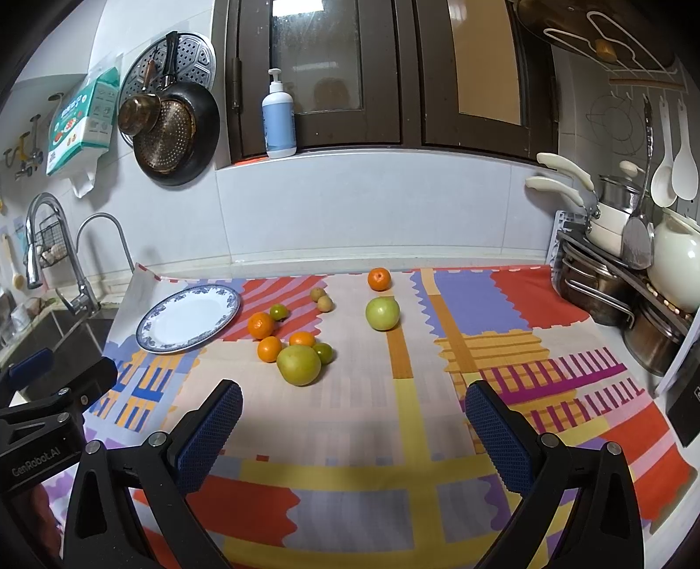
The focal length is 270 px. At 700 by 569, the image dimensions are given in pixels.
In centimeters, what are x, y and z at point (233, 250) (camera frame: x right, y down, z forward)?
(-25.0, -7.5, 54.3)

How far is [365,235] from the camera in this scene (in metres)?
0.525

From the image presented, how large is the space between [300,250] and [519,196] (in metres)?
0.474

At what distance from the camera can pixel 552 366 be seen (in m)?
0.289

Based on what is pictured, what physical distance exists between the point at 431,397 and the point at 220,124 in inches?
23.83

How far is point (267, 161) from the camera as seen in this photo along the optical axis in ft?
1.494

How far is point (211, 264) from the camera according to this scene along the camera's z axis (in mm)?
551

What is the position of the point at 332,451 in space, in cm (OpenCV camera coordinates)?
(-1.8, 16.0, 22.6)

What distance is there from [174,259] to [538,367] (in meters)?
0.749

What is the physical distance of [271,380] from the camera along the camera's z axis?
31.2cm

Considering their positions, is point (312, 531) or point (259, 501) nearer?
point (312, 531)

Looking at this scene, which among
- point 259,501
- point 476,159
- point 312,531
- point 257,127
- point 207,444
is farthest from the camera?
point 257,127

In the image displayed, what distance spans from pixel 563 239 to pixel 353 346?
1.588 ft

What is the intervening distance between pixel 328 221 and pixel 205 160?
0.281m

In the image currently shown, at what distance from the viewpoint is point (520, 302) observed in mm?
435

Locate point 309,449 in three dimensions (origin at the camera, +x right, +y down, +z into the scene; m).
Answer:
(-0.040, 0.160, 0.227)

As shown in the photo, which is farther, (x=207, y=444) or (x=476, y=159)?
(x=476, y=159)

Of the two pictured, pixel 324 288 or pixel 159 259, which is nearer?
pixel 324 288

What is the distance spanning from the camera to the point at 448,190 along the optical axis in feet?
1.554

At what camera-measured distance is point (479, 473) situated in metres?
0.185

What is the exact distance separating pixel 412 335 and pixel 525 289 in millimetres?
290

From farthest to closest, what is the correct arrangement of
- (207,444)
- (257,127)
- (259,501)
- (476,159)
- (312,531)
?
1. (257,127)
2. (476,159)
3. (259,501)
4. (312,531)
5. (207,444)

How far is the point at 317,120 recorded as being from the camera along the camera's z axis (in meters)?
0.477
